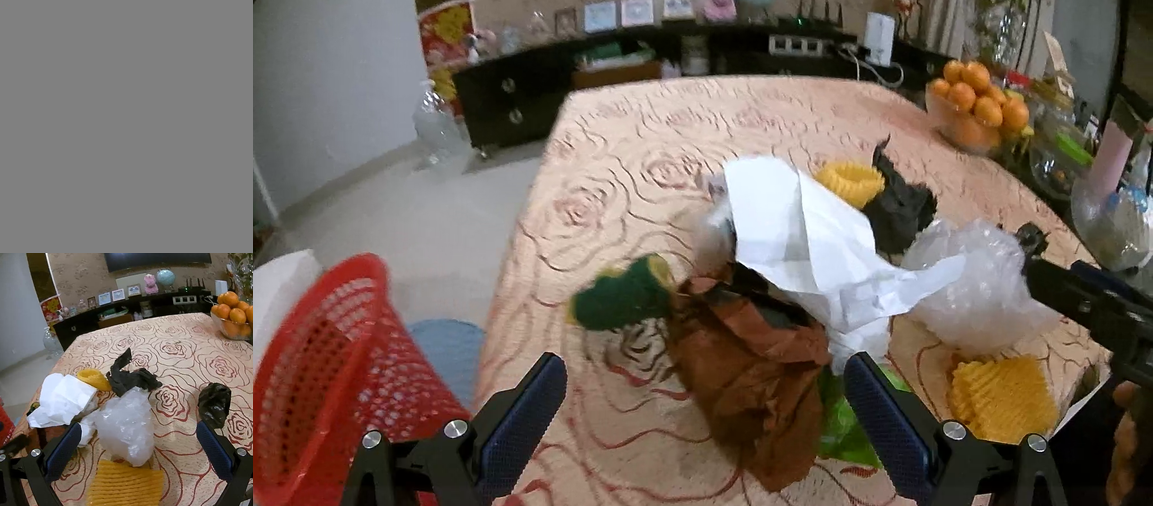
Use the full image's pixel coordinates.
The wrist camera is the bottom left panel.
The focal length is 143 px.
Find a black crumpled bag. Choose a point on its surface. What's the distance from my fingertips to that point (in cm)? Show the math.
Where the fingertips would meet: pixel (140, 423), depth ≈ 12.9 cm
Black crumpled bag: pixel (132, 379), depth ≈ 21.9 cm
Ahead = object depth − fingertip depth = 21.9 − 12.9 = 9.0 cm
Right of the fingertips ≈ -1.0 cm
Down from the fingertips ≈ -4.3 cm
Total distance = √(ahead² + right² + down²) = √(9.0² + (-1.0)² + (-4.3)²) = 10.0 cm
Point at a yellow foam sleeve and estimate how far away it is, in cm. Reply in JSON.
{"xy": [93, 378], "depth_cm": 21.4}
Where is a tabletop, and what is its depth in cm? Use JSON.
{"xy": [221, 351], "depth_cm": 30.9}
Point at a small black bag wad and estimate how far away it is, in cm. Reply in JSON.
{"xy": [214, 407], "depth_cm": 15.6}
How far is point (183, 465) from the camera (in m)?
0.145
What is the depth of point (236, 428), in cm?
16.0
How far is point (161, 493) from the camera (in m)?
0.110
